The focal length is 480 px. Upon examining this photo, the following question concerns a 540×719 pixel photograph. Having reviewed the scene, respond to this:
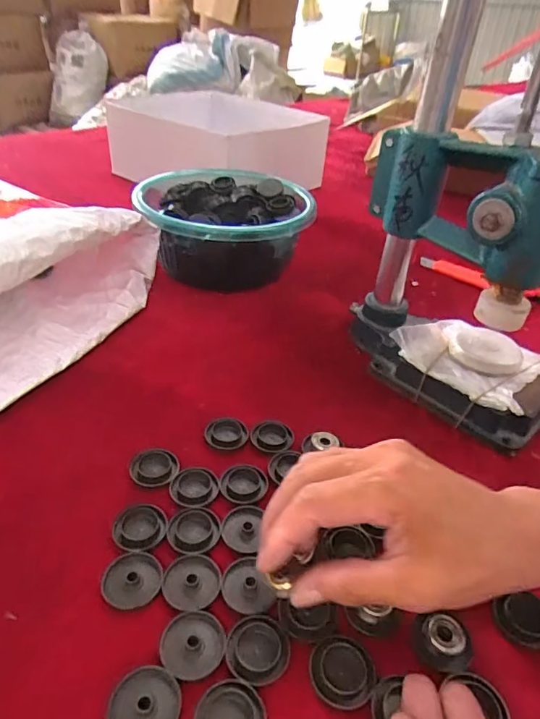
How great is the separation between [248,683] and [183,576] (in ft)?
0.22

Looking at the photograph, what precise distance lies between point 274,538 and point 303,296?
14.36 inches

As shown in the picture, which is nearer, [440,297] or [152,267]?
[152,267]

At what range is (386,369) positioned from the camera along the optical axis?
1.475 feet

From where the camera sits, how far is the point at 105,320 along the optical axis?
0.47 meters

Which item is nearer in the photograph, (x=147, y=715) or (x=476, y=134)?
(x=147, y=715)

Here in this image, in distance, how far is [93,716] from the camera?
227 millimetres

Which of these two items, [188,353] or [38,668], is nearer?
[38,668]

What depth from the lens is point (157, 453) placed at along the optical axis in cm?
35.2

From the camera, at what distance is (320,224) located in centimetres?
70.7

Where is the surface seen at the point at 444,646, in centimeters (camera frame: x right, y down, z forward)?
(9.2, 15.2, 25.3)

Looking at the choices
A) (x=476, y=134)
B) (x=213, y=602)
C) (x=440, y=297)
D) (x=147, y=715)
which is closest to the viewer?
(x=147, y=715)

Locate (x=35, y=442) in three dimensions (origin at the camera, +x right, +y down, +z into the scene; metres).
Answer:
(-0.171, 0.060, 0.349)

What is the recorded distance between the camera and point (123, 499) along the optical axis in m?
0.32

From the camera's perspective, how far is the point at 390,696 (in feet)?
0.79

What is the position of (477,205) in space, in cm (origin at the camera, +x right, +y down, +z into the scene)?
(15.3, -11.4, 35.4)

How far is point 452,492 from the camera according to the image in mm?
226

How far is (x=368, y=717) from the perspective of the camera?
9.04 inches

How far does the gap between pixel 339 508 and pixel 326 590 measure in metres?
0.05

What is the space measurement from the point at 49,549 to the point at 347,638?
0.18 meters

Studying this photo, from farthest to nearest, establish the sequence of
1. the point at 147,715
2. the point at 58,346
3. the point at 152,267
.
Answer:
the point at 152,267 > the point at 58,346 > the point at 147,715

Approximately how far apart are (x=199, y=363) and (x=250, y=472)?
0.14m

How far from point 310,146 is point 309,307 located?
1.320 ft
